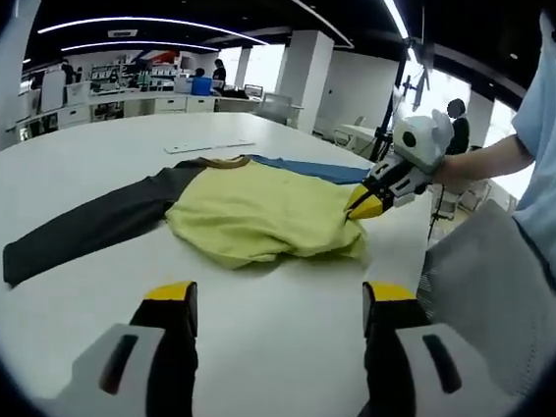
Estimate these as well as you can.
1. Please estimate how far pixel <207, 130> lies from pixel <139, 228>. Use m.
It comes to 0.576m.
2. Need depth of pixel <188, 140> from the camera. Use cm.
About 55.7cm.
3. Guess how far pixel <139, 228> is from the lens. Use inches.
That's 9.0in.
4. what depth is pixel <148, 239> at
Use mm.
Depth: 219mm.
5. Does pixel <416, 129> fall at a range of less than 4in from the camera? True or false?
false
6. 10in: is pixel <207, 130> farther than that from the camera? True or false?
true
